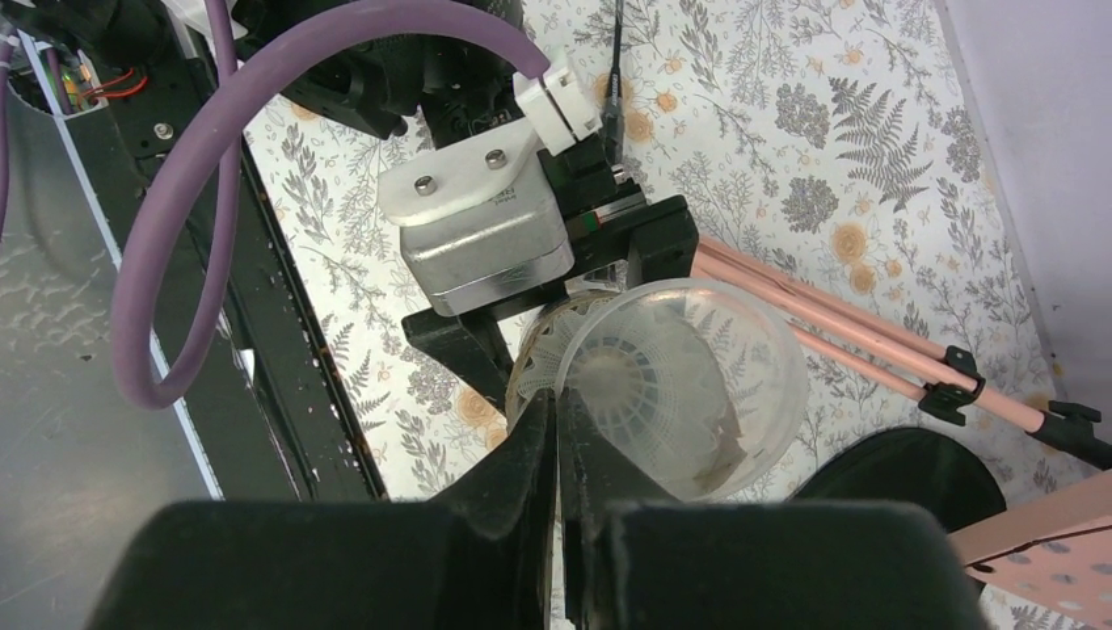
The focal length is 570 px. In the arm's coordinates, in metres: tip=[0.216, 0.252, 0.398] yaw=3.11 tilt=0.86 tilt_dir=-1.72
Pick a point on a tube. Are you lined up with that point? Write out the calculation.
Tube: at (325, 29)
Spot straight below the gripper: (507, 332)
Gap right in the image ≈ -0.048 m
Gap up in the image ≈ 0.074 m
Image right, in the arm's axes = (cos(yaw), sin(yaw)) = (cos(3.11), sin(3.11)) = (-1.000, 0.032)
Image up, in the arm's axes = (-sin(yaw), cos(yaw)) = (-0.032, -1.000)
Move = gap right * image right + gap up * image up = -0.048 * (-1.000, 0.032) + 0.074 * (-0.032, -1.000) = (0.046, -0.076) m
New position = tip + move = (0.216, 0.252) + (0.046, -0.076) = (0.262, 0.176) m
Distance to move = sqrt(0.046^2 + (-0.076)^2) = 0.089 m
Lined up (within 0.02 m)? 0.089 >= 0.02, so no
